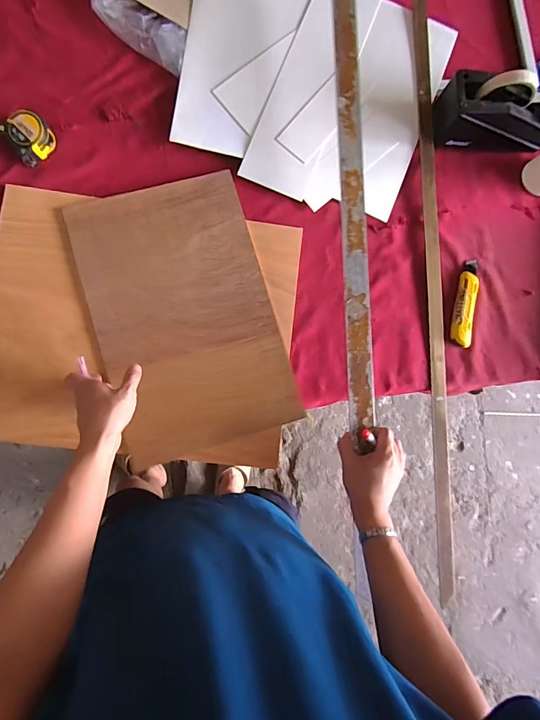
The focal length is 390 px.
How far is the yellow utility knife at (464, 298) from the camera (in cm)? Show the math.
Edge pixels: (472, 260), (459, 347)
Actual size across the line of sight ≈ 14.9 cm
Apparent size = √((472 − 459)² + (347 − 260)²) = 88 px
Distance from the camera = focal length × actual size / apparent size = 390 × 14.9 / 88 = 66.0 cm
